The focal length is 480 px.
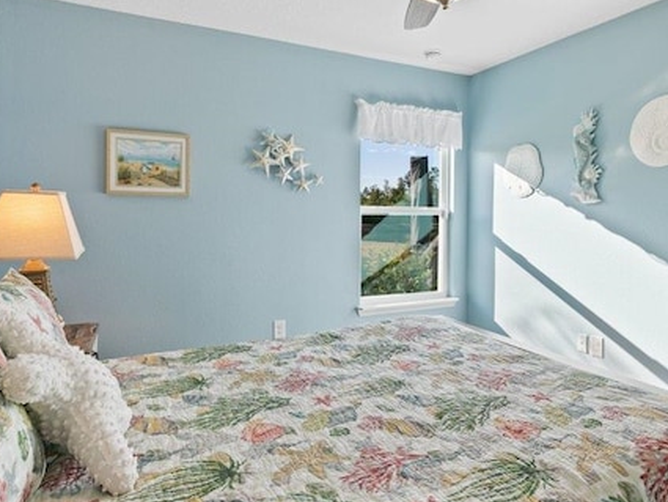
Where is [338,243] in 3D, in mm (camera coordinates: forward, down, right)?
(3581, -65, 45)

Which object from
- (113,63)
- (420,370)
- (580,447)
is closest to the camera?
(580,447)

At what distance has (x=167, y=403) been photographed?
1518mm

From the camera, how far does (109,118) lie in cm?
291

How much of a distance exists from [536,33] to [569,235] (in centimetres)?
136

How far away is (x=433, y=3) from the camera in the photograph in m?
1.97

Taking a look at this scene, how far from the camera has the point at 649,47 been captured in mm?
2551

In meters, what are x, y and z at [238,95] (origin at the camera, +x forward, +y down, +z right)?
(3.19, -1.04, -0.63)

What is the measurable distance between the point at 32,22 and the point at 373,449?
292cm

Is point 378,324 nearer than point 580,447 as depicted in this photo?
No

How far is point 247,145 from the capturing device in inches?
128

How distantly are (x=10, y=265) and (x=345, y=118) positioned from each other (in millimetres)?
2278

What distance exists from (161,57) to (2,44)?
0.80m

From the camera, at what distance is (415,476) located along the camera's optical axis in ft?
3.53

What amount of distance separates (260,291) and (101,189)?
3.81 ft

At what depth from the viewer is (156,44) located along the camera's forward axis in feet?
9.71

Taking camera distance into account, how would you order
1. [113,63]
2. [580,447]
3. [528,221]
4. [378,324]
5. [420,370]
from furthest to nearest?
[528,221] > [113,63] > [378,324] > [420,370] > [580,447]

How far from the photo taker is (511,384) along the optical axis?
160 centimetres

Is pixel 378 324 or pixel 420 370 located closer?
pixel 420 370

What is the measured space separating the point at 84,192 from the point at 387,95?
7.24 feet

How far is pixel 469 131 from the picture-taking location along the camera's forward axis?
3952mm

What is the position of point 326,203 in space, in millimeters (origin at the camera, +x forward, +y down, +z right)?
(3517, -353, -49)

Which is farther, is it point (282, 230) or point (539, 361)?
point (282, 230)
